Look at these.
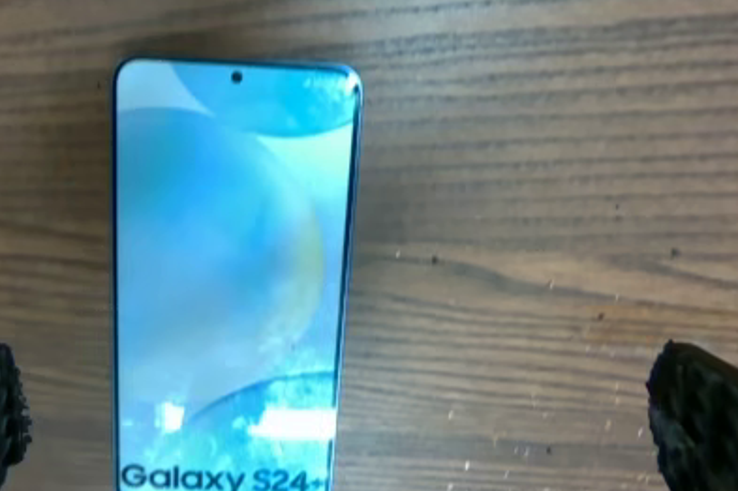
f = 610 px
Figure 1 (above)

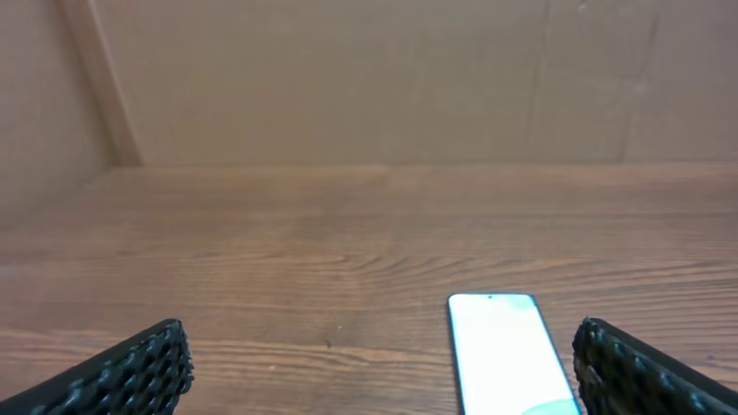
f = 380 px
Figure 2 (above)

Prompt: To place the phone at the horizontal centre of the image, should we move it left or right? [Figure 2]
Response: Left.

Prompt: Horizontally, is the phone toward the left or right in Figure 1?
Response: Left.

